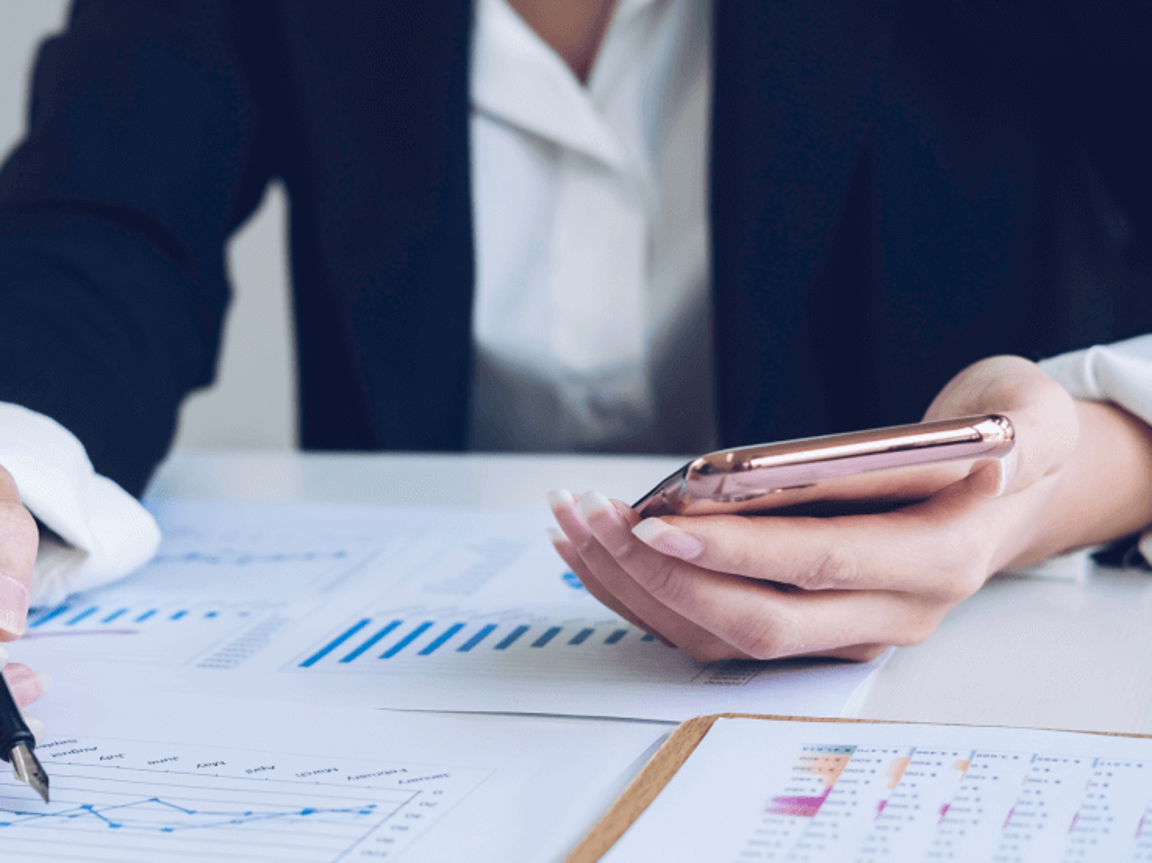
From the lens, the rose gold smartphone is about 488 mm away.
